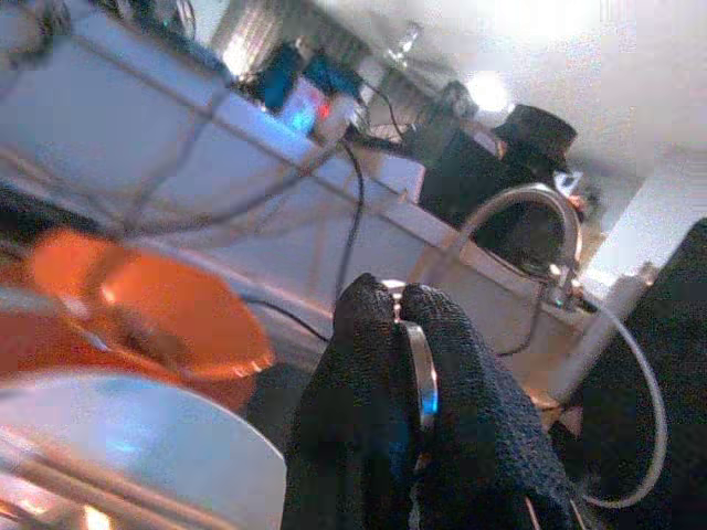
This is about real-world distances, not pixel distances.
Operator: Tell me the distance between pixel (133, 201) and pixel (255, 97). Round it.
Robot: Looks like 19 cm.
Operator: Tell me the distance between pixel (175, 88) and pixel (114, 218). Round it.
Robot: Looks like 15 cm.
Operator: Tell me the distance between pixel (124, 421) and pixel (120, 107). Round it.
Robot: Looks like 36 cm.
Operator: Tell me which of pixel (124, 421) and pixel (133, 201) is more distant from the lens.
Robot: Pixel (133, 201), it's more distant.
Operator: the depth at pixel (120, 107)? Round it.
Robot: Somewhere near 45 cm.
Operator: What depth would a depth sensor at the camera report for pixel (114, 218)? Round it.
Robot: 48 cm.
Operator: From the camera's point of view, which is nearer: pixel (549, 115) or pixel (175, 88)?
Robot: It's pixel (175, 88).
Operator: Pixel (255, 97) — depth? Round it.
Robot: Pixel (255, 97) sits about 54 cm away.
